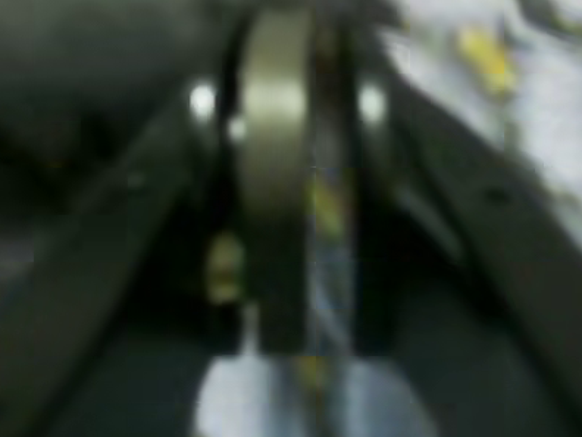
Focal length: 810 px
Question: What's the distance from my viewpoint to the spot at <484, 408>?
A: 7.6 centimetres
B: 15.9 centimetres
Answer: A: 7.6 centimetres

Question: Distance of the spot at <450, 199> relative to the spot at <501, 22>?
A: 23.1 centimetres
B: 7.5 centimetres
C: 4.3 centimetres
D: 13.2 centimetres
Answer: B: 7.5 centimetres

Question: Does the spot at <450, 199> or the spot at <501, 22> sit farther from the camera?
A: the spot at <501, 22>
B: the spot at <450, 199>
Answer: A: the spot at <501, 22>

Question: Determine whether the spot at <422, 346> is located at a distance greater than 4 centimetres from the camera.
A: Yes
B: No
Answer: A: Yes

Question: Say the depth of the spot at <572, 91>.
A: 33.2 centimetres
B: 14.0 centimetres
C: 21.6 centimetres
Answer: B: 14.0 centimetres

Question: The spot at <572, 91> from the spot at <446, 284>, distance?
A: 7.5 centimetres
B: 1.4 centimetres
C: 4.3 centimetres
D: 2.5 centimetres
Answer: A: 7.5 centimetres

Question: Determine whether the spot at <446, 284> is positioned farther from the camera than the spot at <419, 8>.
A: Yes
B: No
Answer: B: No

